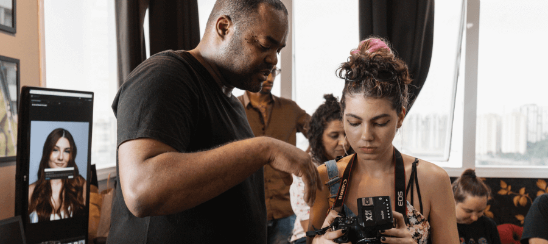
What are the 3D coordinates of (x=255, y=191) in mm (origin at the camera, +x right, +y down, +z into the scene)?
(-56, 208, 1102)

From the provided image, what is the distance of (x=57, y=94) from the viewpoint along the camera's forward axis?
2047 millimetres

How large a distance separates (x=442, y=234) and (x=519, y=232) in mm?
2260

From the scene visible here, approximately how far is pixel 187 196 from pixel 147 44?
299 centimetres

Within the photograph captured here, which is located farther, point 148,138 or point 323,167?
point 323,167

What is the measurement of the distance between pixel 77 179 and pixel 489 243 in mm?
2684

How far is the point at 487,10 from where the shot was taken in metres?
3.41

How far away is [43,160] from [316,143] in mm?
1556

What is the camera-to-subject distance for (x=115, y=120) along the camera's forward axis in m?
3.03

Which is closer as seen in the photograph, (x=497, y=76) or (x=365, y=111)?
(x=365, y=111)

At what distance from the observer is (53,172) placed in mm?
2021

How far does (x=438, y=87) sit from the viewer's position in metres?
3.44

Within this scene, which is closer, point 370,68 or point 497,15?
point 370,68

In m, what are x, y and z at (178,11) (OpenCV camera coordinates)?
(-0.85, -0.98, 3.23)

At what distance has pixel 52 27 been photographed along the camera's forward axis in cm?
260

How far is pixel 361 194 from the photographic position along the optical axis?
1.38 meters

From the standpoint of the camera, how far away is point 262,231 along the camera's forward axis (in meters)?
1.10

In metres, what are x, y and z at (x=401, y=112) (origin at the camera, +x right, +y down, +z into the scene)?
(0.50, -0.04, 1.44)

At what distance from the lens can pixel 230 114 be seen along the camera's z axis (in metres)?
1.09

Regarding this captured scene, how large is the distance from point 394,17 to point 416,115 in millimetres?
929

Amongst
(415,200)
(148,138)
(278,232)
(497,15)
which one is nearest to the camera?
(148,138)

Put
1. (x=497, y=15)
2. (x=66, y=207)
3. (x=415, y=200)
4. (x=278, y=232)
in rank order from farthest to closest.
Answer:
(x=497, y=15) → (x=278, y=232) → (x=66, y=207) → (x=415, y=200)

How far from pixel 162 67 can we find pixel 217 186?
31cm
